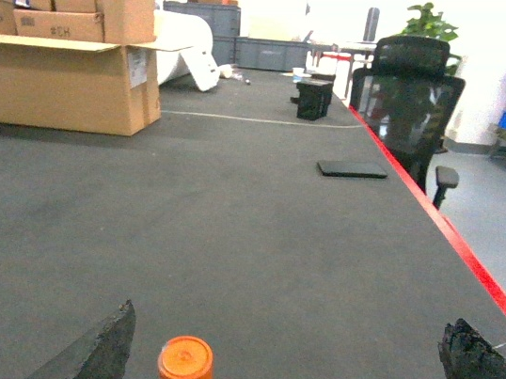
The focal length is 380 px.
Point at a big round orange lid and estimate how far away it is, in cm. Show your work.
Location: (185, 357)
Edge pixels: (159, 357), (212, 357)
Apparent size = 212 - 159 = 53 px
True size ≈ 4.3 cm
Distance = focal length * true size / apparent size = 380 * 4.3 / 53 = 30.8 cm
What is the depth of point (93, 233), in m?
0.632
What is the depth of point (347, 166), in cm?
97.4
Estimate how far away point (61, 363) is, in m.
0.077
